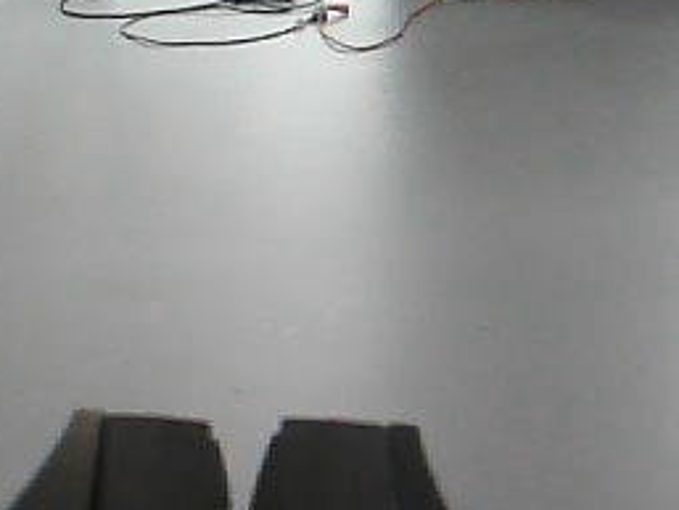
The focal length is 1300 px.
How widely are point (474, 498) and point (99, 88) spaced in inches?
55.91

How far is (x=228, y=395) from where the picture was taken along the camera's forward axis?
1.694 m

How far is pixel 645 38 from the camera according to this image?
2.793 meters

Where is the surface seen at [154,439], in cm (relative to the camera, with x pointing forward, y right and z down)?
(13.2, -1.9, 1.9)

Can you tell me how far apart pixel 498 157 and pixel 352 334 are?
0.615m

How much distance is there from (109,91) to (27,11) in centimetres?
60.9

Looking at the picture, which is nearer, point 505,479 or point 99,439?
point 99,439

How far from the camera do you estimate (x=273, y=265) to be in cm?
198.3

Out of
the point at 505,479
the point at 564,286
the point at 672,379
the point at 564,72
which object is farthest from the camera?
the point at 564,72

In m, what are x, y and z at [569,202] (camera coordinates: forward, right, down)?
(2.153, 0.367, -0.086)

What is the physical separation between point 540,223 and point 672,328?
0.333 metres

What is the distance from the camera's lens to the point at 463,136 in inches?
93.93

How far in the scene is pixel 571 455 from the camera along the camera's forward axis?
158.9 centimetres

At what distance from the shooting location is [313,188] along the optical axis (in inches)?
87.04

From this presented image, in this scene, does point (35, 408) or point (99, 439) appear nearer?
point (99, 439)

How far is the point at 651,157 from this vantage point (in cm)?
228.8

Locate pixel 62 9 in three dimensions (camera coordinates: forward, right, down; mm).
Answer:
(3110, -669, -597)

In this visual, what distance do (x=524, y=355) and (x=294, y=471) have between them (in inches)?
65.91

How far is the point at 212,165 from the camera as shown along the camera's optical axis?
230.6 cm

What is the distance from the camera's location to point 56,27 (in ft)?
9.788

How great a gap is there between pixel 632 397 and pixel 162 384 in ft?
1.957

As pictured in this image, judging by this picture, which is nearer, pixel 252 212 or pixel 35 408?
pixel 35 408

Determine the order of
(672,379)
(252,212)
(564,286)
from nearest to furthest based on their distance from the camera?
(672,379) < (564,286) < (252,212)
